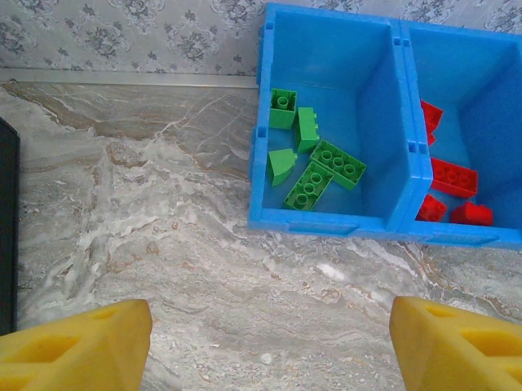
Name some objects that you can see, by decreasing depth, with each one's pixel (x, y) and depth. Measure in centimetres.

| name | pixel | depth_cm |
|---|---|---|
| red toy brick | [433, 115] | 42.5 |
| green toy brick | [283, 103] | 39.7 |
| green toy brick | [347, 171] | 39.5 |
| red toy brick | [460, 182] | 39.1 |
| green toy brick | [316, 178] | 38.5 |
| green toy brick | [307, 138] | 38.2 |
| red toy brick | [432, 209] | 37.6 |
| green toy brick | [281, 163] | 36.7 |
| red toy brick | [471, 213] | 36.6 |
| black plastic object | [9, 138] | 35.0 |
| blue plastic bin | [391, 94] | 33.8 |

